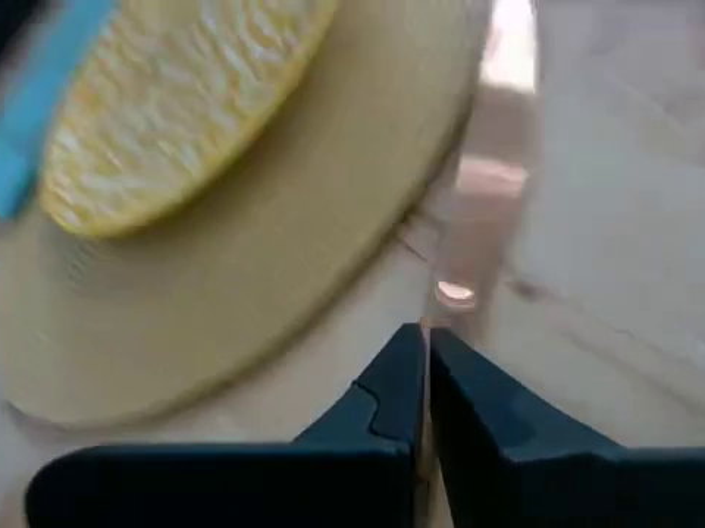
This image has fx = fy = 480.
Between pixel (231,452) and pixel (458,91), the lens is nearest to pixel (231,452).
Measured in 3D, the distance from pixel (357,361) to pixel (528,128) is 9 centimeters.
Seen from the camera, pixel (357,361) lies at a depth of 15 centimeters.
